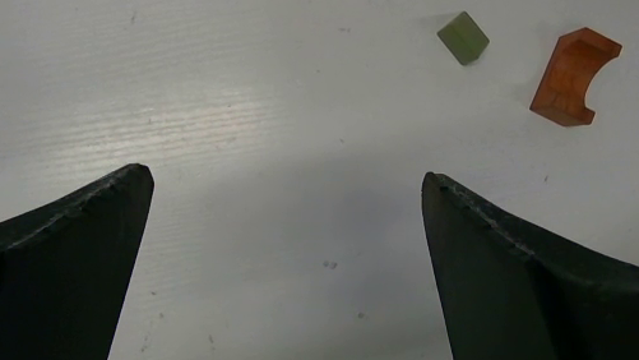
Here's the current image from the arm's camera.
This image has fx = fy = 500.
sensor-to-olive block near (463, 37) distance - 0.348 m
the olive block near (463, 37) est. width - 0.033 m
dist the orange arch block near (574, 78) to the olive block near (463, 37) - 0.083 m
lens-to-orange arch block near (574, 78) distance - 0.349 m
